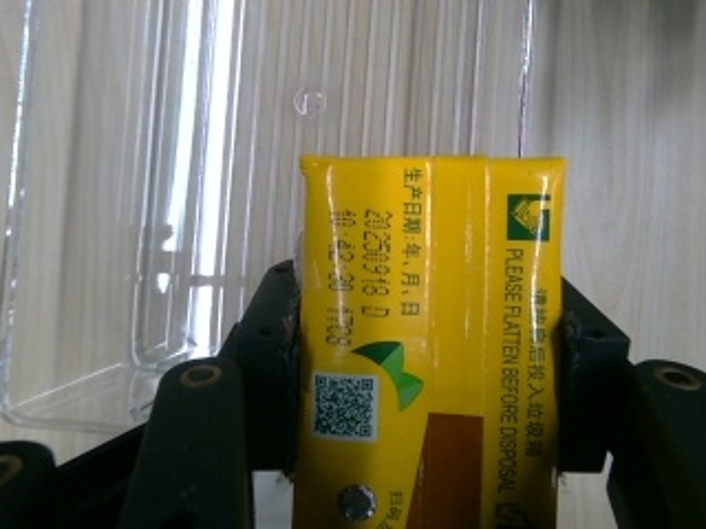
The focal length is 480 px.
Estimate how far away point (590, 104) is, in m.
0.219
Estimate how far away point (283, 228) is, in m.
0.222
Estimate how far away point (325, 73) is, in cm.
22.4
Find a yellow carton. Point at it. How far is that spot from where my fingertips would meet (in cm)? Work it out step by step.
Where the fingertips would meet: at (407, 296), depth: about 11.4 cm
Yellow carton: at (433, 272), depth: about 7.8 cm
Ahead = object depth - fingertip depth = 7.8 - 11.4 = -3.6 cm
Right of the fingertips: about 0.1 cm
Down from the fingertips: about -0.6 cm
Distance = sqrt(ahead^2 + right^2 + down^2) = sqrt((-3.6)^2 + 0.1^2 + (-0.6)^2) = 3.7 cm
